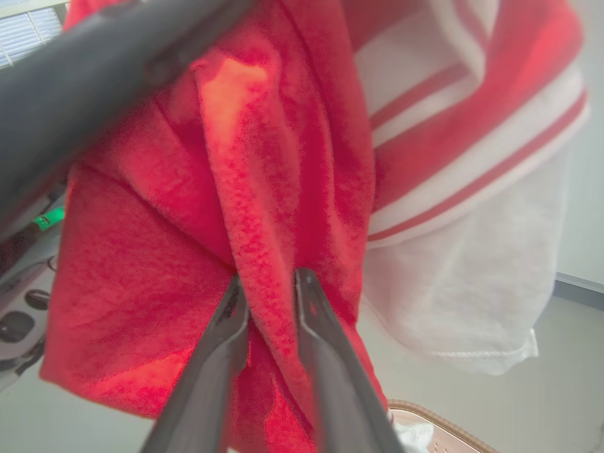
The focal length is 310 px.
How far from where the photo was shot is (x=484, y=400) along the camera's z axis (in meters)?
0.429

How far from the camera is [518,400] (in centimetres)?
43.4

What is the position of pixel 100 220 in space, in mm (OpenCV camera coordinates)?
(-54, -2, 78)

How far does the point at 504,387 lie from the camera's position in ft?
1.460

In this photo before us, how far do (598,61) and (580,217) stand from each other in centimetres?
25.6

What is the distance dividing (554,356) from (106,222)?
64.7 cm

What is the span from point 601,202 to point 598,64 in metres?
0.222

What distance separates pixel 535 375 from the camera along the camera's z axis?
46.5 cm

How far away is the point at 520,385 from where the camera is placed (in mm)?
451

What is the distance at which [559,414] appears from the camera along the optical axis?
0.426 m

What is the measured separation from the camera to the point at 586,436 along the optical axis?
1.377 feet

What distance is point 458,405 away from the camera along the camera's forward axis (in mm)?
423

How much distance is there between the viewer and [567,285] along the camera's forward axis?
26.01 inches

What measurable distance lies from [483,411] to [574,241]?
15.65 inches

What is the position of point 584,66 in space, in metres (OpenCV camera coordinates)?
(0.419, -0.238, 0.500)

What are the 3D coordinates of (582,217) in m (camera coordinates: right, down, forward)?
(0.500, -0.015, 0.591)
